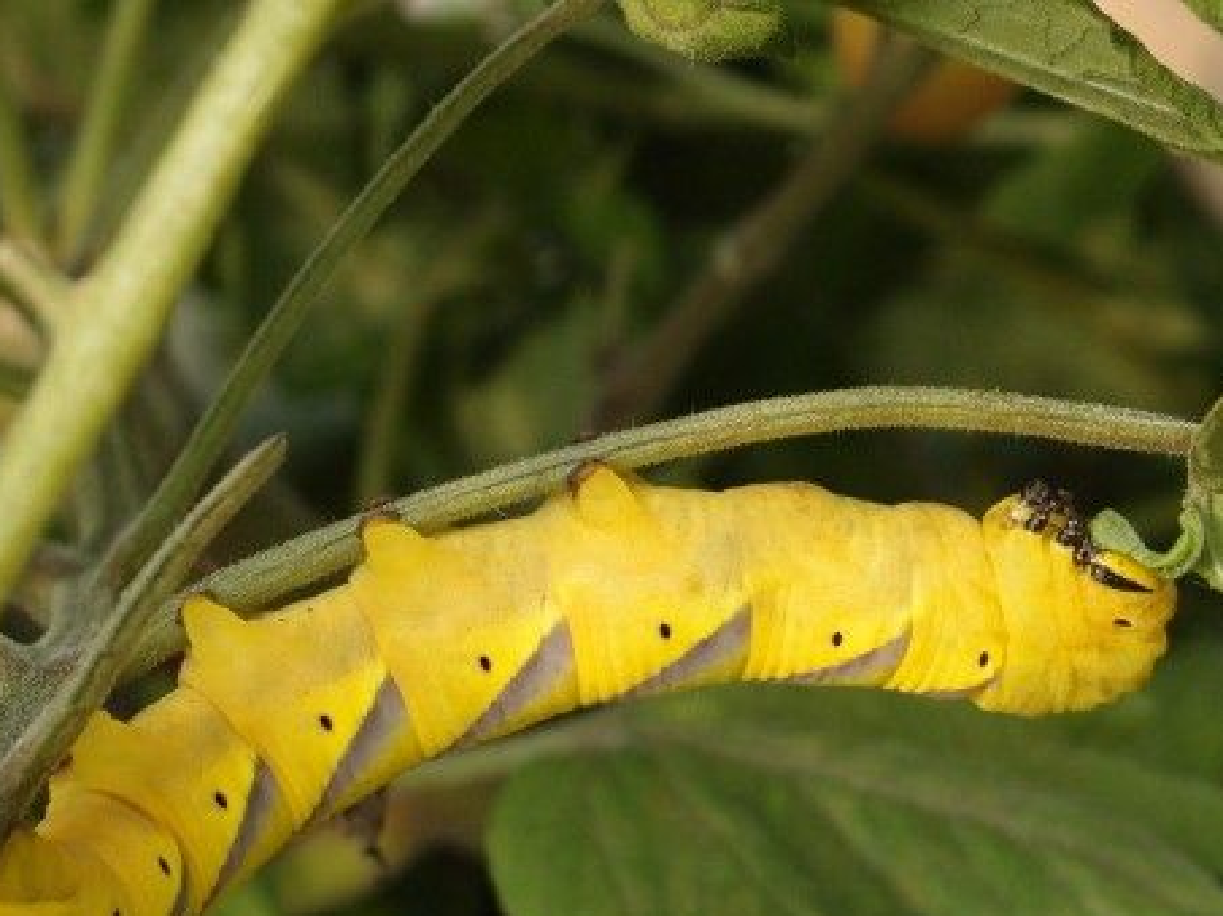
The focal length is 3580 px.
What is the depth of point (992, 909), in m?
0.40
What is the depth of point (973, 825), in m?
0.40
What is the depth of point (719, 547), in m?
0.33
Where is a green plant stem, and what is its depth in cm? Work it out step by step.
Position in the image: (684, 444)
Endpoints: (166, 614), (1194, 428)
Size in pixels = √((1194 - 166)² + (614 - 428)²) = 1045 px
Physical size ≈ 8.5 cm
Distance = focal length · physical size / size in pixels = 3580 · 8.5 / 1045 = 29.1 cm
